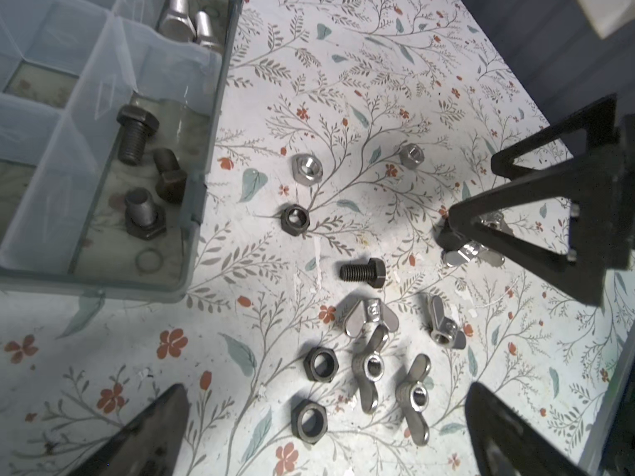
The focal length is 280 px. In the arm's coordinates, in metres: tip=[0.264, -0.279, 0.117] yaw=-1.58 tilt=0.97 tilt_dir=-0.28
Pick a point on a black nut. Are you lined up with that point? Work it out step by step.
Black nut: at (324, 375)
Where the gripper would land, going straight down: (265, 394)
Gap right in the image: about 0.038 m
Gap up in the image: about 0.010 m
Image right, in the arm's axes = (cos(yaw), sin(yaw)) = (cos(-1.58), sin(-1.58)) = (-0.009, -1.000)
Image up, in the arm's axes = (-sin(yaw), cos(yaw)) = (1.000, -0.009)
Move = gap right * image right + gap up * image up = 0.038 * (-0.009, -1.000) + 0.010 * (1.000, -0.009) = (0.010, -0.038) m
Target = tip + move = (0.264, -0.279) + (0.010, -0.038) = (0.274, -0.317) m
Distance to move = sqrt(0.010^2 + (-0.038)^2) = 0.039 m
Lined up (within 0.02 m)? 0.039 >= 0.02, so no
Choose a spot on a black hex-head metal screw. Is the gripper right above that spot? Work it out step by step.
Black hex-head metal screw: at (141, 124)
Where the gripper would land, going straight down: (265, 394)
Gap right in the image: about -0.102 m
Gap up in the image: about 0.154 m
Image right, in the arm's axes = (cos(yaw), sin(yaw)) = (cos(-1.58), sin(-1.58)) = (-0.009, -1.000)
Image up, in the arm's axes = (-sin(yaw), cos(yaw)) = (1.000, -0.009)
Move = gap right * image right + gap up * image up = -0.102 * (-0.009, -1.000) + 0.154 * (1.000, -0.009) = (0.155, 0.101) m
Target = tip + move = (0.264, -0.279) + (0.155, 0.101) = (0.419, -0.178) m
Distance to move = sqrt(0.155^2 + 0.101^2) = 0.185 m
Lined up (within 0.02 m)? 0.185 >= 0.02, so no
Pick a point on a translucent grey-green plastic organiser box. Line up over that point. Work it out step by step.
Translucent grey-green plastic organiser box: at (30, 41)
Where the gripper would land, going straight down: (265, 394)
Gap right in the image: about -0.172 m
Gap up in the image: about 0.189 m
Image right, in the arm's axes = (cos(yaw), sin(yaw)) = (cos(-1.58), sin(-1.58)) = (-0.009, -1.000)
Image up, in the arm's axes = (-sin(yaw), cos(yaw)) = (1.000, -0.009)
Move = gap right * image right + gap up * image up = -0.172 * (-0.009, -1.000) + 0.189 * (1.000, -0.009) = (0.191, 0.170) m
Target = tip + move = (0.264, -0.279) + (0.191, 0.170) = (0.455, -0.109) m
Distance to move = sqrt(0.191^2 + 0.170^2) = 0.256 m
Lined up to begin with (within 0.02 m)? 0.256 >= 0.02, so no
